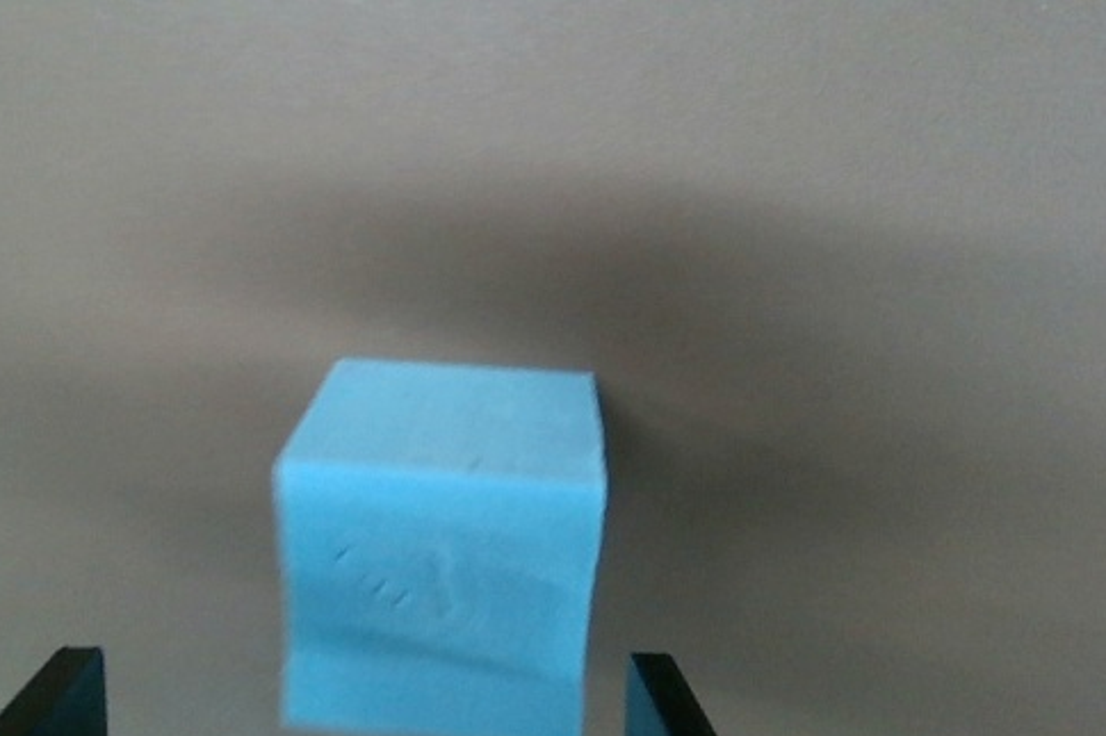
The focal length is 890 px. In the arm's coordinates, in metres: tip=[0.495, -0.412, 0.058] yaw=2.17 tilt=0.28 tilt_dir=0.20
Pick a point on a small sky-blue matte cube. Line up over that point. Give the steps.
Small sky-blue matte cube: pixel (443, 554)
Going straight down, the gripper lands at: (368, 669)
Gap right in the picture ≈ 0.014 m
Gap up in the picture ≈ 0.026 m
Picture right, in the arm's axes = (cos(yaw), sin(yaw)) = (cos(2.17), sin(2.17)) = (-0.564, 0.826)
Picture up, in the arm's axes = (-sin(yaw), cos(yaw)) = (-0.826, -0.564)
Move = gap right · picture right + gap up · picture up = 0.014 · (-0.564, 0.826) + 0.026 · (-0.826, -0.564) = (-0.029, -0.003) m
New position = tip + move = (0.495, -0.412) + (-0.029, -0.003) = (0.466, -0.415) m
Distance to move = √((-0.029)² + (-0.003)²) = 0.029 m
Lined up before moving (within 0.02 m)? 0.029 ≥ 0.02, so no
